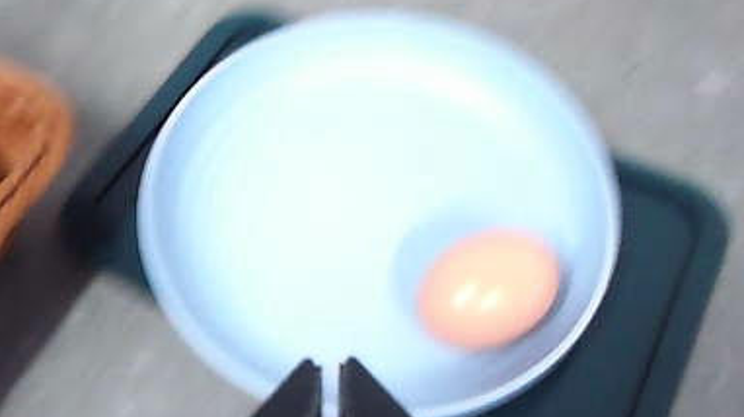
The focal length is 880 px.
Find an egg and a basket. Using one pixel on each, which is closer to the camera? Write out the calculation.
Egg: at (493, 283), depth ≈ 33.3 cm
Basket: at (8, 112), depth ≈ 37.4 cm
Compare the depths: 33.3 < 37.4
Closer: egg
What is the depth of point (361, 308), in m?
0.366
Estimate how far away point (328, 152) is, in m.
0.406
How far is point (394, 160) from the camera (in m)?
0.404
